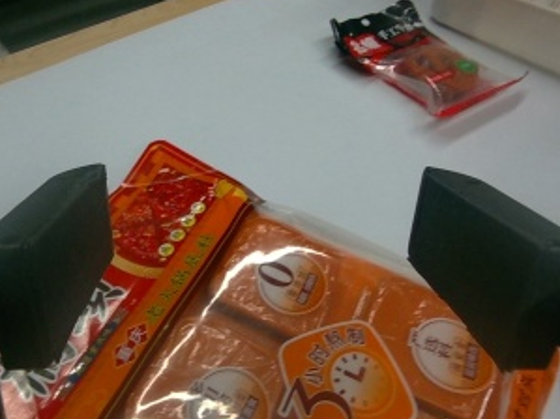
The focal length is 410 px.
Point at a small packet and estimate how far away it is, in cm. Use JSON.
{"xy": [384, 40], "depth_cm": 38.2}
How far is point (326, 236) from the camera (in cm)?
24.6
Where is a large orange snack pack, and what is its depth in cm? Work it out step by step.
Location: (285, 332)
Edge pixels: (144, 295), (542, 407)
Span in pixels = √((542 − 144)² + (407 − 295)²) = 413 px
Real span ≈ 19.4 cm
Distance = focal length × real span / span in pixels = 410 × 19.4 / 413 = 19.3 cm
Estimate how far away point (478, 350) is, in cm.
18.5
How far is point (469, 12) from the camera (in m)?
0.384
